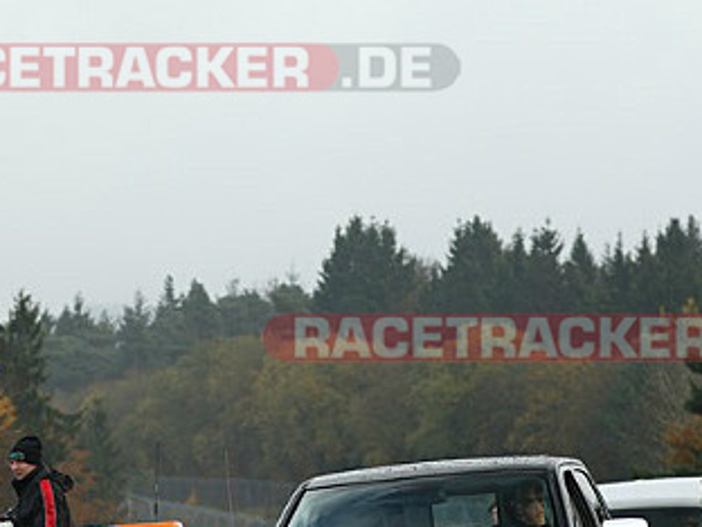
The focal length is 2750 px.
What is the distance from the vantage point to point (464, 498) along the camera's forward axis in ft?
53.8

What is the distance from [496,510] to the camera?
16367 mm

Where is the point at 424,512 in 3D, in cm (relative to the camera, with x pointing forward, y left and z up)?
(1623, -43, -147)

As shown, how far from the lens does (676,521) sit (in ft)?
78.1

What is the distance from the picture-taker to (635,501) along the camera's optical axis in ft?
77.6

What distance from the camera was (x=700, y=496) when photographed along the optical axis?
2395cm

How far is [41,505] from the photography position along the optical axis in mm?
18604

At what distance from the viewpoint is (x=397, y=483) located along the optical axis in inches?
646

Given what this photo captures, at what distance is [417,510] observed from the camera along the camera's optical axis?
1624 centimetres

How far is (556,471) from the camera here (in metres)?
16.7
